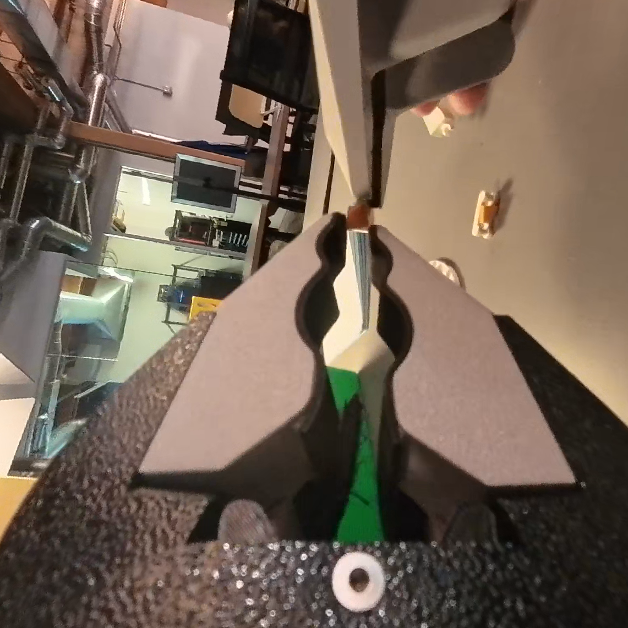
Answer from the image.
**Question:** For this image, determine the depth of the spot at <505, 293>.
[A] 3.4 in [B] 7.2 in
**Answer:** [B]

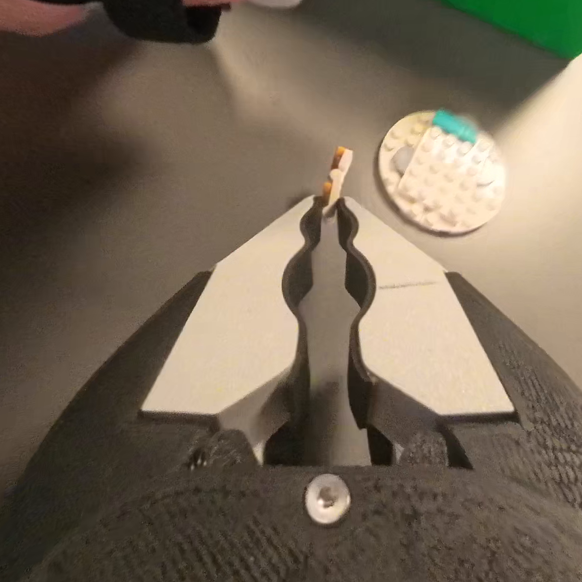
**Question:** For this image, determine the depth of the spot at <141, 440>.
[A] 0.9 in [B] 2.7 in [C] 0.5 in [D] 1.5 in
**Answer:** [B]

